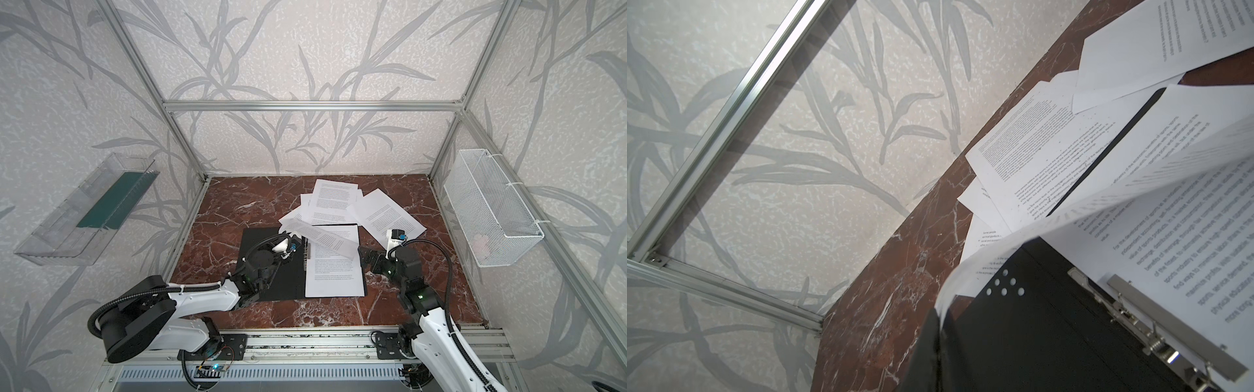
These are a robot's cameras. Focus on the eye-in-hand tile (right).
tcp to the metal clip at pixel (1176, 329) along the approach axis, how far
0.029 metres.
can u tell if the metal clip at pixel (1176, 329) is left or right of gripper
Right.
